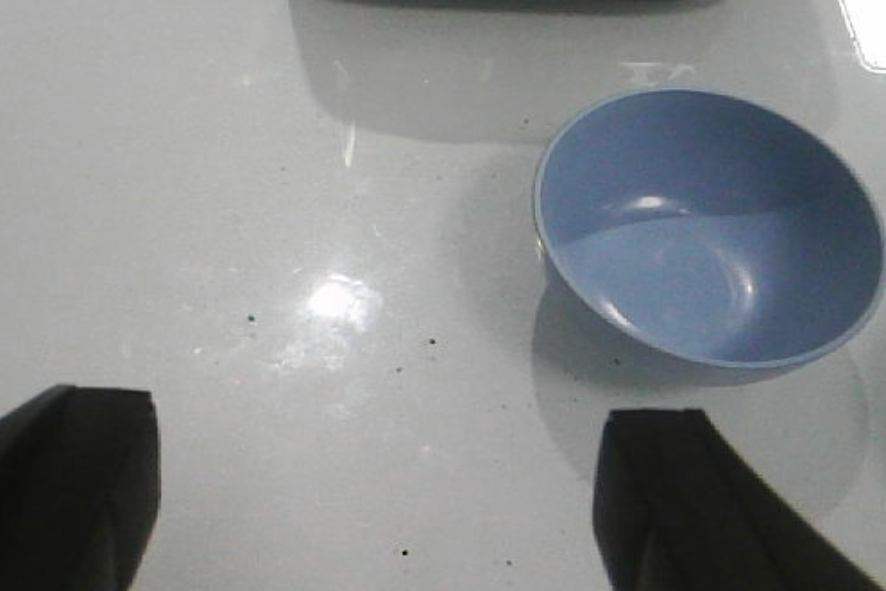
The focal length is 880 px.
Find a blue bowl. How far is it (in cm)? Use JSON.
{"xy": [706, 226], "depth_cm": 40.1}
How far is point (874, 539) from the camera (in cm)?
33.1
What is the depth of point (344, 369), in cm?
36.4
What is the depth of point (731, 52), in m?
0.476
